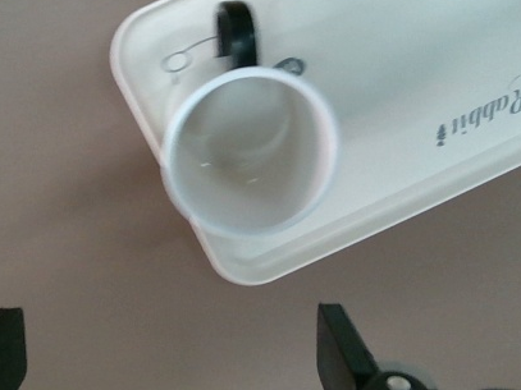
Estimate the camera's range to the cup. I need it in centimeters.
35 centimetres
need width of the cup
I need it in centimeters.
10 centimetres
